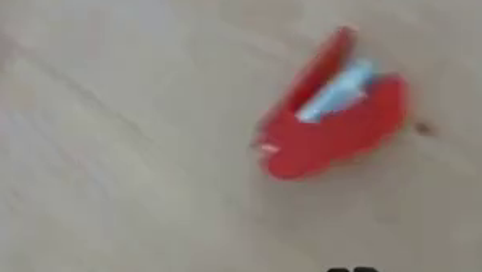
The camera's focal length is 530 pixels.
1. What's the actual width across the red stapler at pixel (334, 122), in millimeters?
25 millimeters wide.
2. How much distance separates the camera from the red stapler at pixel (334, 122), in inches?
It's 5.1 inches away.
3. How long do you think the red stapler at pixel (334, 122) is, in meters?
That's around 0.037 meters.
